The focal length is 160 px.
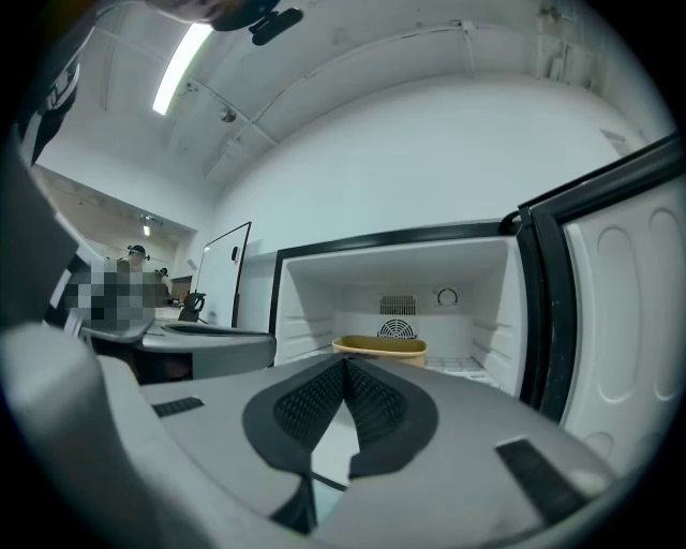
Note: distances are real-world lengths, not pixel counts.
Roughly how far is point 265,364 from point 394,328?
32.9 centimetres

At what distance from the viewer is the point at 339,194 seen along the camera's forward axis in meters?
0.938

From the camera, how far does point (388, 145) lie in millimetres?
847

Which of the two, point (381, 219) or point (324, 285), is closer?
point (324, 285)

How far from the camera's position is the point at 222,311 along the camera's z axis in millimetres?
1088

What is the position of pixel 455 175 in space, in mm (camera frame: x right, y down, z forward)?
(538, -471, 621)

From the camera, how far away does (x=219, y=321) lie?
109.4 cm

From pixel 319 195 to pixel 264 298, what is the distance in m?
0.877

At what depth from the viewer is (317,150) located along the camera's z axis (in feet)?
3.923

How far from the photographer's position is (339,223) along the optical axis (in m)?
0.889

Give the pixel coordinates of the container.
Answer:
(379, 345)

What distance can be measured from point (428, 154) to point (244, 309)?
1740 mm

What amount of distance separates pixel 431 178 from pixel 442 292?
0.641 meters

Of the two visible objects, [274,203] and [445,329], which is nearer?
[445,329]

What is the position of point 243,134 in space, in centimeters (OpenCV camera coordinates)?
(-132.0, -182.5, 153.9)

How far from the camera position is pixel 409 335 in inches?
14.17

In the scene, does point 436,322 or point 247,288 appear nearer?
point 436,322

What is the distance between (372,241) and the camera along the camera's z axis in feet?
0.756
